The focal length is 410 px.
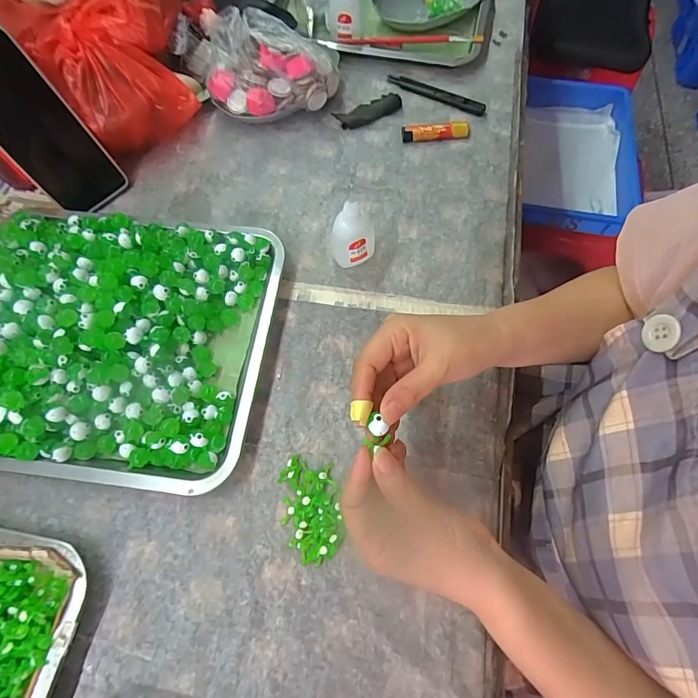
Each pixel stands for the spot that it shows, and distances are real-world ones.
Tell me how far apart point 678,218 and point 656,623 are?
0.270 meters

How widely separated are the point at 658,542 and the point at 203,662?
31.2 centimetres

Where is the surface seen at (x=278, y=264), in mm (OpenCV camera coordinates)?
(-72, -87, 423)

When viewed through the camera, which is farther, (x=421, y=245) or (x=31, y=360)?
(x=421, y=245)

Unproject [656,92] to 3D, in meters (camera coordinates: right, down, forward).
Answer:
(1.096, -0.913, 1.414)

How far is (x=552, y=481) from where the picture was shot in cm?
34.6

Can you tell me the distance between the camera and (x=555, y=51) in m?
0.894

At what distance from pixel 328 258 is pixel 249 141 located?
19.4 centimetres

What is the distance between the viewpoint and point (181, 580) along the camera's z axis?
0.333 m

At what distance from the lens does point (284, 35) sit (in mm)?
463

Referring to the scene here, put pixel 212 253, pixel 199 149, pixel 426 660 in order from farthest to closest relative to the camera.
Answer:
pixel 199 149 → pixel 212 253 → pixel 426 660

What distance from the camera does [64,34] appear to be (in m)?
0.402

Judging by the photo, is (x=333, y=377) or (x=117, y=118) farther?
(x=117, y=118)

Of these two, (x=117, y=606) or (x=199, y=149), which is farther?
(x=199, y=149)

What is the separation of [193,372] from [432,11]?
0.564m

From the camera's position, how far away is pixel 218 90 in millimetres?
475

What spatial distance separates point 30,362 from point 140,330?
8.5 cm

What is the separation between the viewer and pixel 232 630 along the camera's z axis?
12.51 inches

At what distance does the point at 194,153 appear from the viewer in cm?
49.6

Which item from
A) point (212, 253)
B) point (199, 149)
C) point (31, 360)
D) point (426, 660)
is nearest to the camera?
point (426, 660)

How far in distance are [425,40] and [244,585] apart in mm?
652

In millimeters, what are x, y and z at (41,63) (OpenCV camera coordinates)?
(-295, -275, 398)

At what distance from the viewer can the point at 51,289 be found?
38.3cm
